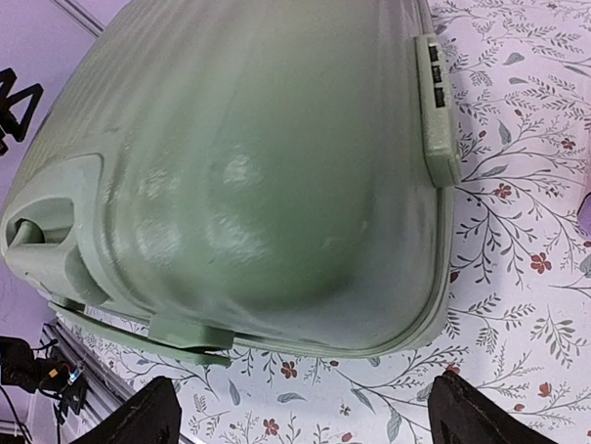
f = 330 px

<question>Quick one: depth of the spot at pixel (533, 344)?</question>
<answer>20.4 cm.</answer>
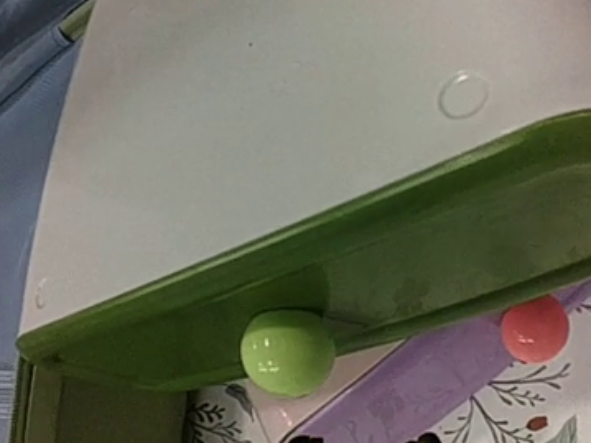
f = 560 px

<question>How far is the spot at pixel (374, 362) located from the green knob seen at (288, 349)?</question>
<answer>4.6 cm.</answer>
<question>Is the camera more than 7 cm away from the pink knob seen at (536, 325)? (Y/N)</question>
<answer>Y.</answer>
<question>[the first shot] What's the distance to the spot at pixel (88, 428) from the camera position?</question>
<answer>41.9 cm.</answer>
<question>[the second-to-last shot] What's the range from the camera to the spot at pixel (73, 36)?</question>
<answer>63.6 cm.</answer>
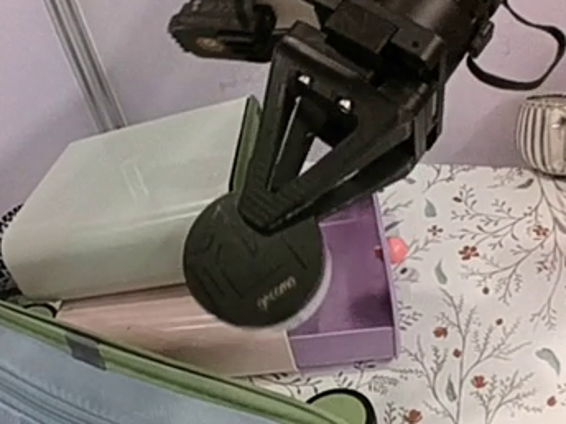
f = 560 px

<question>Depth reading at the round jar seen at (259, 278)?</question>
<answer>23.9 cm.</answer>
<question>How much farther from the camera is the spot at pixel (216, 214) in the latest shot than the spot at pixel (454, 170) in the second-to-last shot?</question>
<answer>16.3 cm.</answer>
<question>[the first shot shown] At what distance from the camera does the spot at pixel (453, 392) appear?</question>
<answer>7.7 cm.</answer>
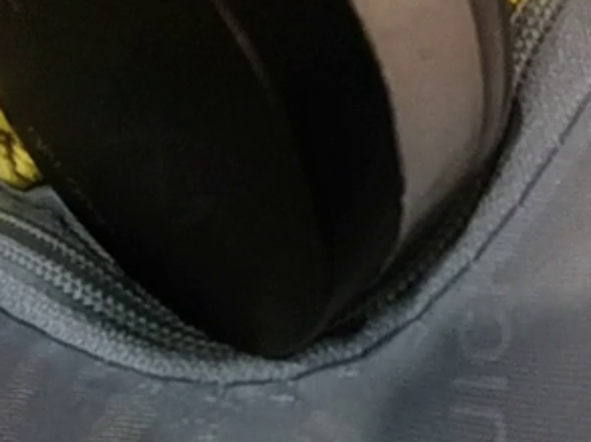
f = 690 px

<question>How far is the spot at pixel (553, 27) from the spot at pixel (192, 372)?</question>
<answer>8.3 cm.</answer>
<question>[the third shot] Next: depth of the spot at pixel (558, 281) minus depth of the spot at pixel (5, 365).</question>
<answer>8.0 cm.</answer>
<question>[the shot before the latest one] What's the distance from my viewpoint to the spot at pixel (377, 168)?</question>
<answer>25.3 cm.</answer>
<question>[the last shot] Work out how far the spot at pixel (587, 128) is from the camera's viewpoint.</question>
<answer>10.5 cm.</answer>
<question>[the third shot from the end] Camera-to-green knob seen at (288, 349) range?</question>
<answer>13.2 cm.</answer>
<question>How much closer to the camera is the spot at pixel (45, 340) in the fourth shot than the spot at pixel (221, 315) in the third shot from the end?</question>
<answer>2.3 cm.</answer>
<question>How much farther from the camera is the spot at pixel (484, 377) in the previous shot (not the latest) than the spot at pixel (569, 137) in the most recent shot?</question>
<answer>28.1 cm.</answer>
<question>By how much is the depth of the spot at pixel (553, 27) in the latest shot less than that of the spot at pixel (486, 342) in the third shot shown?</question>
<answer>30.2 cm.</answer>
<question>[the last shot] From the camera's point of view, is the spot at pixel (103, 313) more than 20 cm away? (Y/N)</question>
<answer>N.</answer>
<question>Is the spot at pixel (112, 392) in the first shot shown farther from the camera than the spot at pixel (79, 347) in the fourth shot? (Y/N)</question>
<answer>Y.</answer>
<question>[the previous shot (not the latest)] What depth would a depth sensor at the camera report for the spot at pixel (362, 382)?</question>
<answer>40.9 cm.</answer>
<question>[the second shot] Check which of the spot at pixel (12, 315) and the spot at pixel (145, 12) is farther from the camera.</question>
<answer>The spot at pixel (12, 315).</answer>
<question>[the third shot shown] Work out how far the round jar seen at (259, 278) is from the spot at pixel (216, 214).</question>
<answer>3.8 cm.</answer>
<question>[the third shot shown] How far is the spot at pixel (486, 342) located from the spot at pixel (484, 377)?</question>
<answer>3.4 cm.</answer>
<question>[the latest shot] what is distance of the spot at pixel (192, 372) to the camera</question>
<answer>10.4 cm.</answer>
